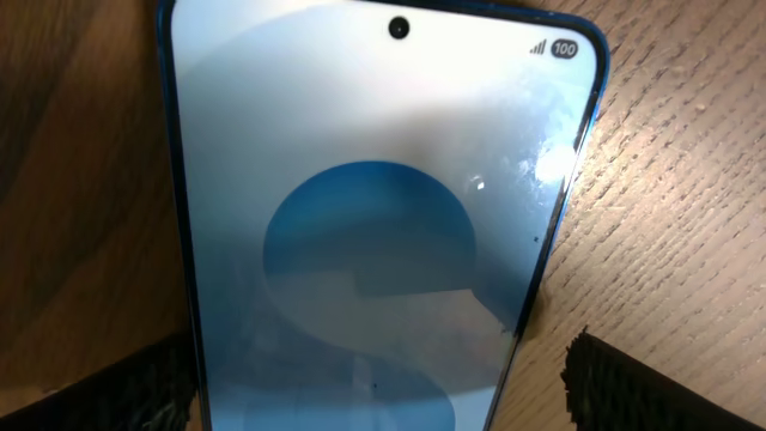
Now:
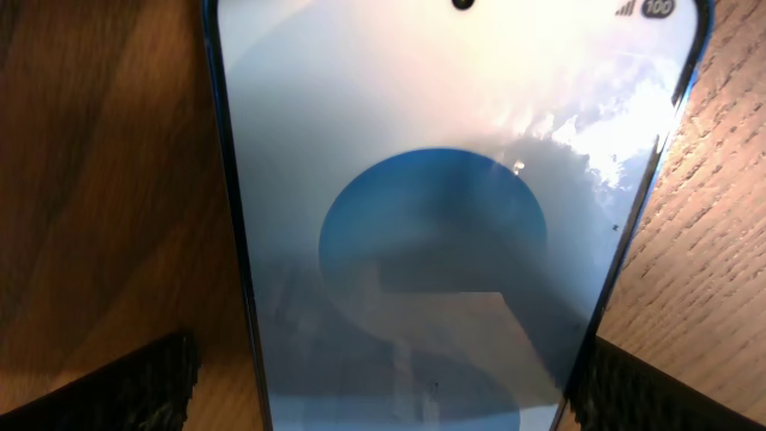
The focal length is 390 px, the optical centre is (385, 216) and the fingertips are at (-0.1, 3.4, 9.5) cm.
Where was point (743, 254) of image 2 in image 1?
[648, 266]
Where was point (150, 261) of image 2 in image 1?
[90, 262]
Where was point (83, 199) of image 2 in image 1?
[20, 197]
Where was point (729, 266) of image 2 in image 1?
[637, 277]
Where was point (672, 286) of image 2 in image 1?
[589, 295]
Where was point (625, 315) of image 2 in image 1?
[550, 321]
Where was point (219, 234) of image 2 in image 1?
[165, 236]
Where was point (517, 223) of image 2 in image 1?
[452, 234]
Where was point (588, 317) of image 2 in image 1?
[515, 323]
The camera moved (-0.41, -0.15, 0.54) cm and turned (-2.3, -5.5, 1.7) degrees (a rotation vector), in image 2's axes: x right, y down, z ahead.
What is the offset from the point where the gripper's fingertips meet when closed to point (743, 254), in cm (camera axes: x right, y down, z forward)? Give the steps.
Match in image 1: (648, 266)
Lens distortion: small
Corrected for the turn = (648, 266) rotated by (2.3, 5.5, -1.7) degrees = (706, 244)
Shift in x = 706 - 743 = -37 px
Pixels from centre = 706 - 385 = 321 px
Depth = (focal length * move right - pixels from centre * move ahead) / shift = (390 * (-0.41) - 321 * 0.54) / (-37) = (-159.9 - 173.34) / (-37) = -333.24 / (-37) = 9.0 cm
Right of the camera = (x - centre x) * depth / focal length = (743 - 385) * 9.0 / 390 = 8.3 cm
Down from the camera = (y - centre y) * depth / focal length = (254 - 216) * 9.0 / 390 = 0.9 cm
From the fingertips = (right, down, depth) - fingertips = (8.3, 0.9, 9.0) - (-0.1, 3.4, 9.5) = (8.4, -2.5, -0.5) cm
Between the fingers? no
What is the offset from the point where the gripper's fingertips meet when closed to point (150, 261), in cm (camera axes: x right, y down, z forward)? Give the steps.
Match in image 1: (90, 262)
Lens distortion: small, but the point shifts too little to triangulate reliably
Depth by eye ~ 8.5 cm
Right of the camera = (x - centre x) * depth / focal length = (150 - 385) * 8.5 / 390 = -5.1 cm
Down from the camera = (y - centre y) * depth / focal length = (261 - 216) * 8.5 / 390 = 1.0 cm
From the fingertips = (right, down, depth) - fingertips = (-5.1, 1.0, 8.5) - (-0.1, 3.4, 9.5) = (-5.0, -2.4, -1.0) cm
Between the fingers? no
